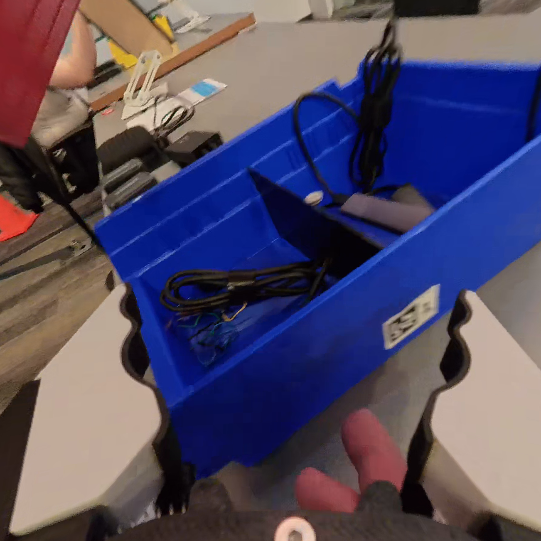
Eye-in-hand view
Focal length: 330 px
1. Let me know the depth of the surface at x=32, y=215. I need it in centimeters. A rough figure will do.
315 centimetres
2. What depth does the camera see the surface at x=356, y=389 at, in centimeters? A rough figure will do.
21 centimetres
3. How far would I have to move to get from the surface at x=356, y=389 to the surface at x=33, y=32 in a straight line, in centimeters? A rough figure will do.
27 centimetres
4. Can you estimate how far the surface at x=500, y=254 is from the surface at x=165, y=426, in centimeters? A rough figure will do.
22 centimetres
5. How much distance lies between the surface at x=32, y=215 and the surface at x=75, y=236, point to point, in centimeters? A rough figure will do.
93 centimetres
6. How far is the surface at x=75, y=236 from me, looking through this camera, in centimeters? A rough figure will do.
255 centimetres
